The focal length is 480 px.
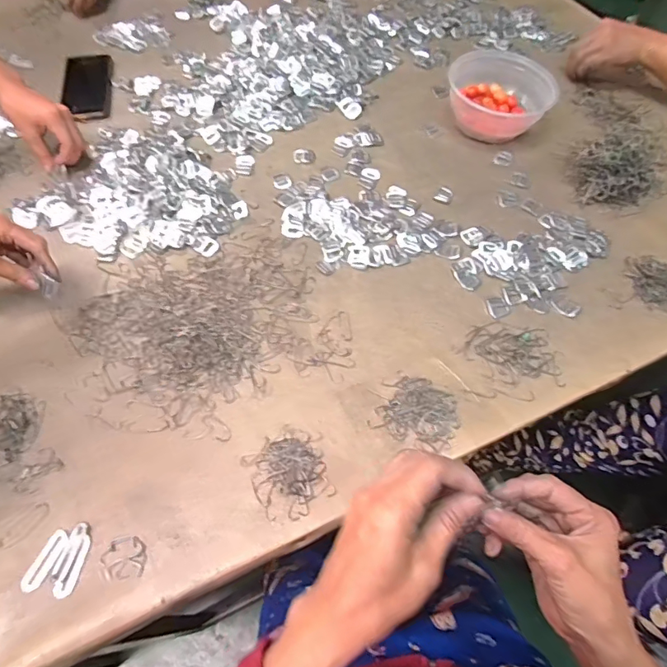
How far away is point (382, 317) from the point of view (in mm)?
604

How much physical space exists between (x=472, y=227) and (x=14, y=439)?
2.027 feet

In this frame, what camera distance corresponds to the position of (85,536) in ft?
1.532

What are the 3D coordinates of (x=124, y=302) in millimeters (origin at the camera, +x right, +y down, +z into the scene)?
(-264, -39, 597)

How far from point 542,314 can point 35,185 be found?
2.422 ft

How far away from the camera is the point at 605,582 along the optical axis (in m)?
0.317

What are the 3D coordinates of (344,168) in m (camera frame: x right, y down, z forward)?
(0.016, -0.254, 0.732)

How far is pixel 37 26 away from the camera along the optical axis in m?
0.906

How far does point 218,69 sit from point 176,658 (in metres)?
1.245

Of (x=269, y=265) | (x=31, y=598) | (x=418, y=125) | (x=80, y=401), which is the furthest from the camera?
(x=418, y=125)

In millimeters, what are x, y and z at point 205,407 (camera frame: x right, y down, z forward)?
(-144, 83, 536)

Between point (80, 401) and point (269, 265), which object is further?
point (269, 265)

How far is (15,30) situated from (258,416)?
933 mm

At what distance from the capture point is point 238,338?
57.8 cm

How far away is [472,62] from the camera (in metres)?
0.753

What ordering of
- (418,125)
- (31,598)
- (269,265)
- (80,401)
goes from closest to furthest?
(31,598), (80,401), (269,265), (418,125)

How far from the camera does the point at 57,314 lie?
58.9 centimetres

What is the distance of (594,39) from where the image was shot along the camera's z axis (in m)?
0.795

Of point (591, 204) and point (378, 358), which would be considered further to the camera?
point (591, 204)

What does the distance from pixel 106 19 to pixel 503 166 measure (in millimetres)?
828

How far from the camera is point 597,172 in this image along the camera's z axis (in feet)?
2.261

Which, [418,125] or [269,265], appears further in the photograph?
[418,125]

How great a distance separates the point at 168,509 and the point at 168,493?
15 mm
